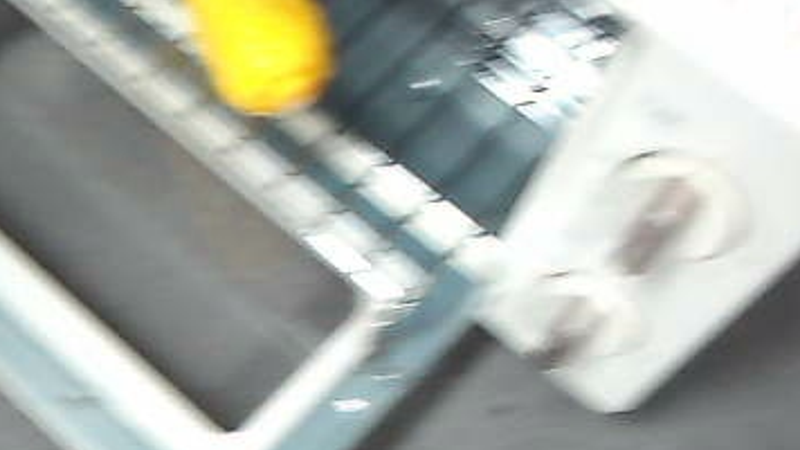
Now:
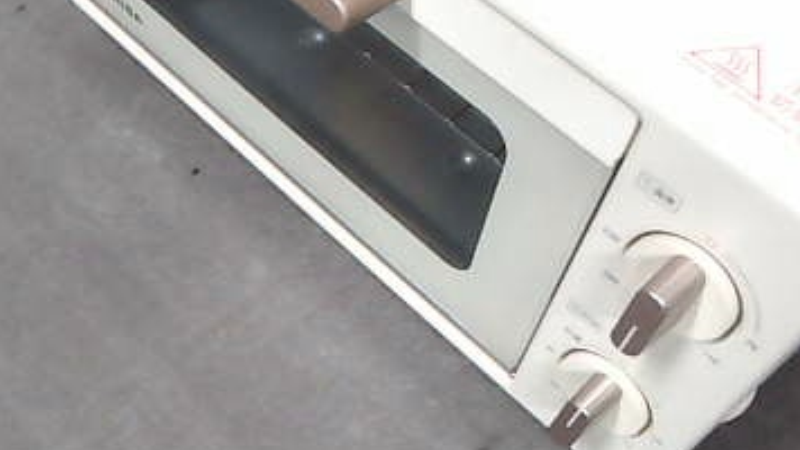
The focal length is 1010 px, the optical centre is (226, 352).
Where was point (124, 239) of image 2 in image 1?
[93, 167]
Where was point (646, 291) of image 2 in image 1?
[640, 213]
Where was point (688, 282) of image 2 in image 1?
[685, 202]
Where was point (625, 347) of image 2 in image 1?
[618, 269]
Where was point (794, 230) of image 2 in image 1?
out of view
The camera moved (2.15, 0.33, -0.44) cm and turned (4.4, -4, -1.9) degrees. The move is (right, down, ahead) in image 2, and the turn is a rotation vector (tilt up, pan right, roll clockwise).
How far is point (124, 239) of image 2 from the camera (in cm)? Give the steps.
Same point in image 1: (93, 167)
Lens distortion: small
With the camera's turn undone = (93, 167) rotated by (-4.4, 4, 1.9) degrees = (170, 244)
Disparity in x = 170 - 124 = 46 px
Pixels from centre = 170 - 226 = -56 px
Depth = (focal length * move right - pixels from centre * move ahead) / disparity = (1010 * 2.15 - (-56) * (-0.44)) / 46 = (2171.5 - 24.64) / 46 = 2146.86 / 46 = 46.7 cm
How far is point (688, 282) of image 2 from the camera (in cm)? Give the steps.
Same point in image 1: (685, 202)
Lens distortion: small
With the camera's turn undone = (685, 202) rotated by (-4.4, 4, 1.9) degrees = (773, 294)
Disparity in x = 773 - 688 = 85 px
Pixels from centre = 773 - 226 = 547 px
Depth = (focal length * move right - pixels from centre * move ahead) / disparity = (1010 * 2.15 - 547 * (-0.44)) / 85 = (2171.5 - (-240.68)) / 85 = 2412.18 / 85 = 28.4 cm
